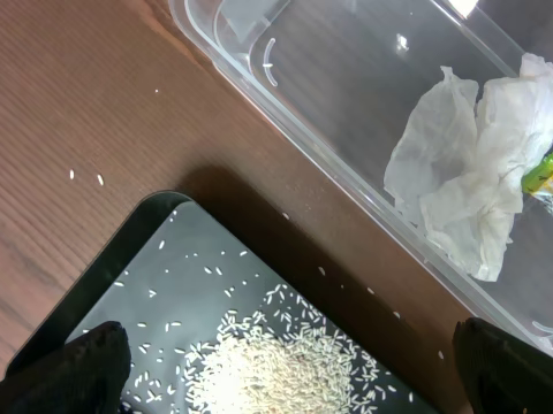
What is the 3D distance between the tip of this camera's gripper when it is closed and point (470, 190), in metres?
0.17

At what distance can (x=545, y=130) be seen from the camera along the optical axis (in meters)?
0.21

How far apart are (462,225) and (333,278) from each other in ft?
0.31

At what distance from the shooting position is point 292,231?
0.27m

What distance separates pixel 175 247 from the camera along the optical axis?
0.27 m

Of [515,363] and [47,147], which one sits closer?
[515,363]

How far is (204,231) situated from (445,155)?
0.17 metres

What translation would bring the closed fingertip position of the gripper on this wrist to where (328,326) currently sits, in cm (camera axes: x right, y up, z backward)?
(3.6, -5.1, -17.1)

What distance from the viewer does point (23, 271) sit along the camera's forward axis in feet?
0.94

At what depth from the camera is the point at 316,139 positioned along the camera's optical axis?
0.26m

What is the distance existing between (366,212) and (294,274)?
0.07 meters

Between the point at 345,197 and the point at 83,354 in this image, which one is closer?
the point at 83,354

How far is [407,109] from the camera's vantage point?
9.82 inches

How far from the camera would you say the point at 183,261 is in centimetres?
27.1

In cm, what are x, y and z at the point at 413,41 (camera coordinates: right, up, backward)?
(9.1, 11.0, -24.5)

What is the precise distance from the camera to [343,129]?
0.835 ft

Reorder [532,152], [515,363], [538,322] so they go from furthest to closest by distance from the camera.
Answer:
1. [538,322]
2. [532,152]
3. [515,363]

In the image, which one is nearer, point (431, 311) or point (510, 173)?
point (510, 173)

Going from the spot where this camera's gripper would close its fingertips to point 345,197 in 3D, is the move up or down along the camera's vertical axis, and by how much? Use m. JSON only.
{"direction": "up", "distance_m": 0.041}

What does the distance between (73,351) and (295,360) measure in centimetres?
21.5

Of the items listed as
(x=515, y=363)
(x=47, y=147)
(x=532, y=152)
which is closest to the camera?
(x=515, y=363)

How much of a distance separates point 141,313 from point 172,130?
13.6 cm

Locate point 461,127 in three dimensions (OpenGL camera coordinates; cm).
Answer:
(11.2, 4.9, -22.2)

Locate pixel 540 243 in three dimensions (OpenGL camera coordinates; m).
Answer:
(0.181, -0.025, -0.248)

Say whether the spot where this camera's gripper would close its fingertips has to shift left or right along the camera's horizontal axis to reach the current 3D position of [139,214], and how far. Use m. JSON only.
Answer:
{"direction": "left", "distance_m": 0.091}

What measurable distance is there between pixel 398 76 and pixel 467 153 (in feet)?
0.23

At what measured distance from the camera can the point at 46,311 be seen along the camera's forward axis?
0.29 metres
